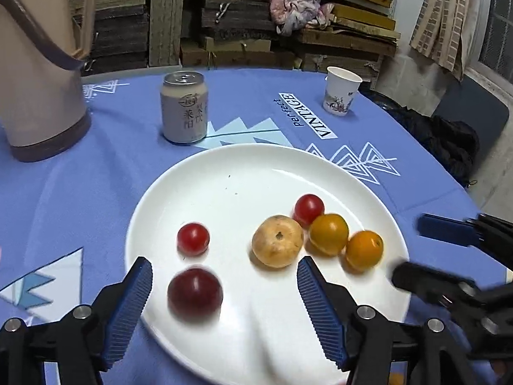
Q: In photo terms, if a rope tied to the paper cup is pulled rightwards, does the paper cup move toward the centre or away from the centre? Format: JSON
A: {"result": "away from the centre"}
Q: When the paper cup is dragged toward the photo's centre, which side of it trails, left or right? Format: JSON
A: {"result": "right"}
